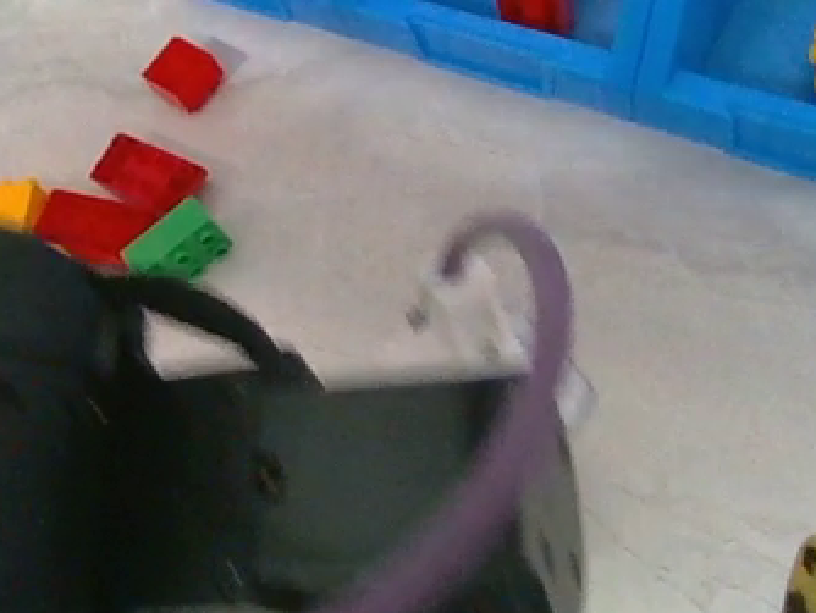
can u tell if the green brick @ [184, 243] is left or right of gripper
left
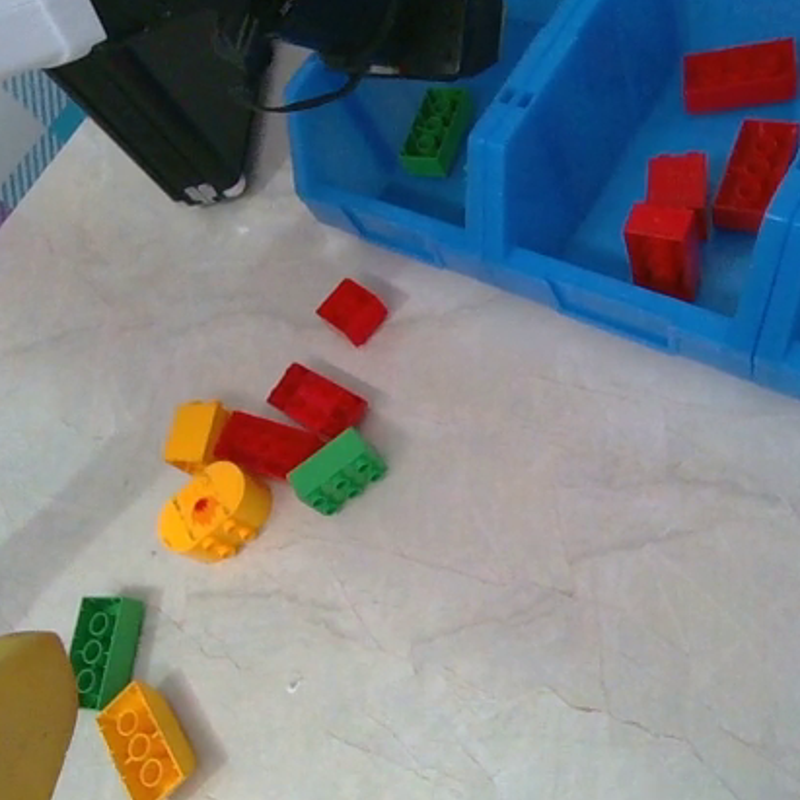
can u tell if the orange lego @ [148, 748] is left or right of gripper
left
